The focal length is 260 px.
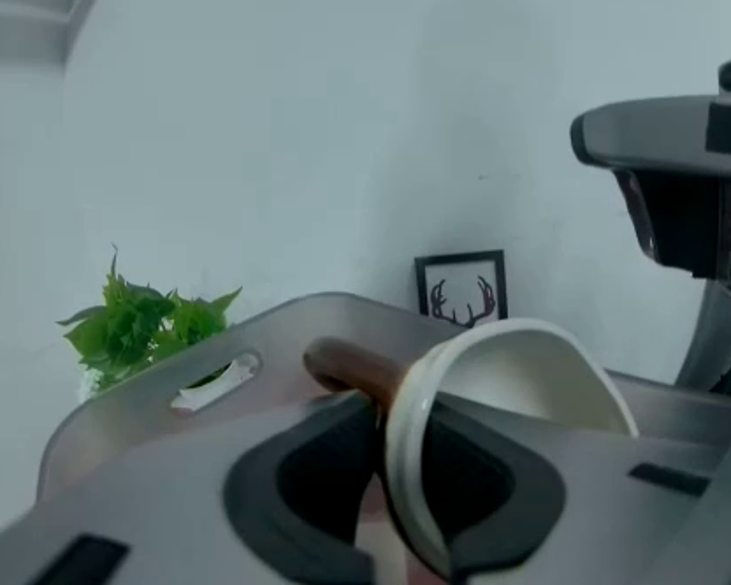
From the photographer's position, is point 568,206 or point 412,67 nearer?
point 412,67

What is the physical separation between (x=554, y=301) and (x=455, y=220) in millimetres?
244

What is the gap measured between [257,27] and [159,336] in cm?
49.8

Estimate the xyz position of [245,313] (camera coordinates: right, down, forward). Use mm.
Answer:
(-253, 47, 541)

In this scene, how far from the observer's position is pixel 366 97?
335mm

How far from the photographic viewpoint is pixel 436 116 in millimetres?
334

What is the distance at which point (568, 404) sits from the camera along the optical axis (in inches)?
4.45

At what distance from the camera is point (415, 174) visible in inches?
14.87

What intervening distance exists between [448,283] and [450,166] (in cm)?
19.0

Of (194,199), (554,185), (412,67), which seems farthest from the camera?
(194,199)

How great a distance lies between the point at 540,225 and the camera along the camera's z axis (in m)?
0.381

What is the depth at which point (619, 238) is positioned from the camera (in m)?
0.358

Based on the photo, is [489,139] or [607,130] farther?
[489,139]

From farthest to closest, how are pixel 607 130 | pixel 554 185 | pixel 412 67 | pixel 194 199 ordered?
pixel 194 199 → pixel 554 185 → pixel 412 67 → pixel 607 130

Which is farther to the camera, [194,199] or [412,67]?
[194,199]

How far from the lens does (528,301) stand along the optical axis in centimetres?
43.2

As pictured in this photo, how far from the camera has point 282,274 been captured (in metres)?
0.489

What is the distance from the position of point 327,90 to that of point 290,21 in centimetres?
14.0

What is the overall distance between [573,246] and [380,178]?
1.168 ft

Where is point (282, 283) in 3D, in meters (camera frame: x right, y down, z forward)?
(-0.159, -0.015, 0.498)

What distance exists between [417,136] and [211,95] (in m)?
0.364

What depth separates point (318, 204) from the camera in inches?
16.55

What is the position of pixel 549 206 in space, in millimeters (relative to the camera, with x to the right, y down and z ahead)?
(302, -137, 365)
